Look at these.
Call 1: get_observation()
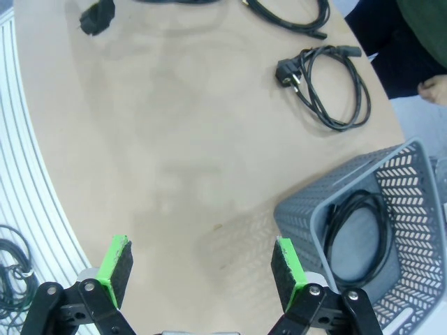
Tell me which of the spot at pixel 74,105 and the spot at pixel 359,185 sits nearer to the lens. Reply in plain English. The spot at pixel 74,105 is nearer.
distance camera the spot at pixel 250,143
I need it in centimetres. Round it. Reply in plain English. Roughly 36 cm.
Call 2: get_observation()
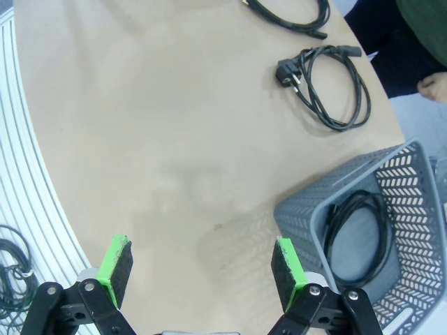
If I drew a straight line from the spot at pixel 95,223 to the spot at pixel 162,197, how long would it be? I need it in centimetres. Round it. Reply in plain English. About 10 cm.
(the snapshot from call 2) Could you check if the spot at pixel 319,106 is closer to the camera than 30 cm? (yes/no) no
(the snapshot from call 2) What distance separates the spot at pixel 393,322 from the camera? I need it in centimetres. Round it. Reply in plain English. It's about 31 cm away.
